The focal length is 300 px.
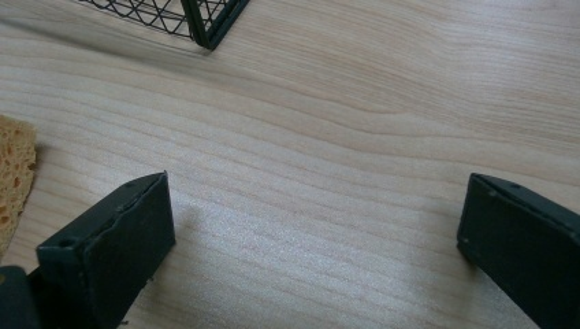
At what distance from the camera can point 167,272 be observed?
9.2cm

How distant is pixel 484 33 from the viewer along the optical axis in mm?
139

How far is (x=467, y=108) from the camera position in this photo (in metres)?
0.12

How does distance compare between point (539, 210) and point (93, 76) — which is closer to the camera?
point (539, 210)

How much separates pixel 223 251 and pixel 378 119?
0.07 meters

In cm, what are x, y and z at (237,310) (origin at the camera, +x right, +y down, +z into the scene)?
(-1.5, 4.3, 8.7)

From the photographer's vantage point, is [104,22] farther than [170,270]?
Yes

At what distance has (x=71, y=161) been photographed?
109mm

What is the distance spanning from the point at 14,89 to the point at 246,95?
0.322ft

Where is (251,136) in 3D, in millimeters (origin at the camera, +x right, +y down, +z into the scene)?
(-15, -11, 114)

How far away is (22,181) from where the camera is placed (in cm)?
10.1

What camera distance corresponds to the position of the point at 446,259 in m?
0.09

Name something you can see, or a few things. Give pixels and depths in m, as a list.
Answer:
- basket (199,17): 0.117 m

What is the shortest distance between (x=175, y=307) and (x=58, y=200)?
57 mm

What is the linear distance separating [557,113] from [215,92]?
138mm

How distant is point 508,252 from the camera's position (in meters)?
0.07

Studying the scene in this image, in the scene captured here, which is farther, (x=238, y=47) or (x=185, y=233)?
(x=238, y=47)

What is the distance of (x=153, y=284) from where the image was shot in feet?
0.30
